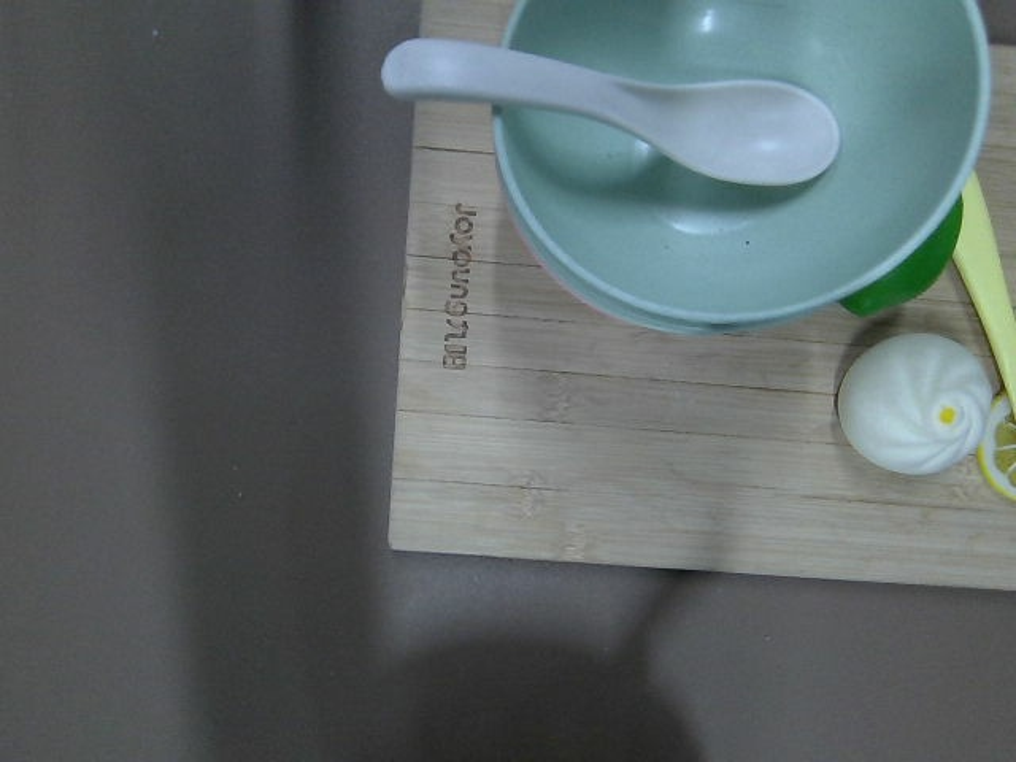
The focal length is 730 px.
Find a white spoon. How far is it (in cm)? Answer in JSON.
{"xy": [738, 130], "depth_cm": 24.5}
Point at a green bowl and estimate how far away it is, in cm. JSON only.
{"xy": [669, 246], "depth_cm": 25.5}
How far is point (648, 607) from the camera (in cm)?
34.7
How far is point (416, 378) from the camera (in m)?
0.320
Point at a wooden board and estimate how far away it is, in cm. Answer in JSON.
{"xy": [591, 437], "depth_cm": 32.5}
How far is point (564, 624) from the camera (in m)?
0.348
